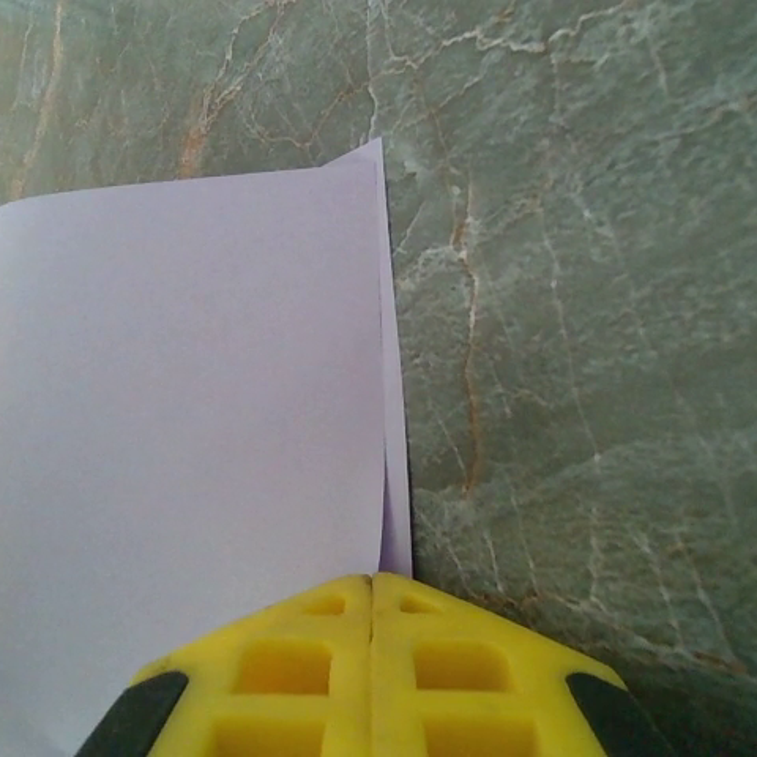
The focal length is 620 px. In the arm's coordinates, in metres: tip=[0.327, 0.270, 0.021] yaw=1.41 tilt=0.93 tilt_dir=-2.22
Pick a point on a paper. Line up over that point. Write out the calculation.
Paper: pixel (191, 442)
Where the gripper would land: (399, 597)
Gap right in the image ~ -0.042 m
Gap up in the image ~ 0.021 m
Image right, in the arm's axes = (cos(yaw), sin(yaw)) = (cos(1.41), sin(1.41)) = (0.160, 0.987)
Image up, in the arm's axes = (-sin(yaw), cos(yaw)) = (-0.987, 0.160)
Move = gap right * image right + gap up * image up = -0.042 * (0.160, 0.987) + 0.021 * (-0.987, 0.160) = (-0.027, -0.038) m
New position = tip + move = (0.327, 0.270) + (-0.027, -0.038) = (0.300, 0.232) m
Length of the move = sqrt((-0.027)**2 + (-0.038)**2) = 0.047 m
Lined up to begin with (within 0.02 m)? 0.047 >= 0.02, so no
